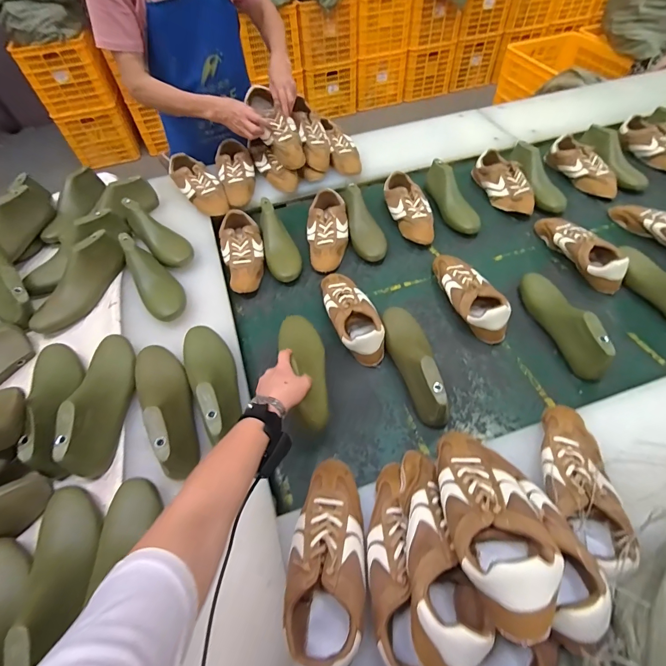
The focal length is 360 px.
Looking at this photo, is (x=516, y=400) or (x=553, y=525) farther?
(x=516, y=400)

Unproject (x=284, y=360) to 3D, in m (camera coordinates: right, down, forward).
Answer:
(-0.081, 0.046, 0.609)

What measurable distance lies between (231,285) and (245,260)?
0.255 feet

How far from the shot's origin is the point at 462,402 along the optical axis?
723mm

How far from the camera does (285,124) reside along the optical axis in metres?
1.05

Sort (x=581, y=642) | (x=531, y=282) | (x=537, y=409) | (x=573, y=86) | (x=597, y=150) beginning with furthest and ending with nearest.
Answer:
(x=573, y=86) → (x=597, y=150) → (x=531, y=282) → (x=537, y=409) → (x=581, y=642)

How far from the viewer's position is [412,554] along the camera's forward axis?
454mm

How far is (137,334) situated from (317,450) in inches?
17.73

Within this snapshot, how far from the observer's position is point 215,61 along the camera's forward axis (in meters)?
1.05

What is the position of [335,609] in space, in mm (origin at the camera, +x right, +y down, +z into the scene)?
(3, 373, 492)

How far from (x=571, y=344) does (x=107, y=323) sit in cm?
99.6

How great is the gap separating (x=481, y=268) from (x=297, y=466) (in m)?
0.67

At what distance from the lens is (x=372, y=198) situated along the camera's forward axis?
1114 millimetres

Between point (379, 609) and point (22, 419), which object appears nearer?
point (379, 609)

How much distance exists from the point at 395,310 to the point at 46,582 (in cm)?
73.8

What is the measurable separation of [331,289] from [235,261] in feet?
0.87

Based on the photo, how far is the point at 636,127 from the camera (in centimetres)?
118.5

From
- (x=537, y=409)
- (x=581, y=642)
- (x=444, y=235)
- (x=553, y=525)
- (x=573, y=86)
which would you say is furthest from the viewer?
(x=573, y=86)

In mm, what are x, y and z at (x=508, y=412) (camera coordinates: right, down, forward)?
(340, 154, 707)

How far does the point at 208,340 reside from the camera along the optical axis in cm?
71.7

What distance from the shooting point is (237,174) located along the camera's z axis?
42.24 inches

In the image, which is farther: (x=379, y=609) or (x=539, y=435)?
(x=539, y=435)

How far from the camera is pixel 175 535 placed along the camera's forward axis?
336 mm
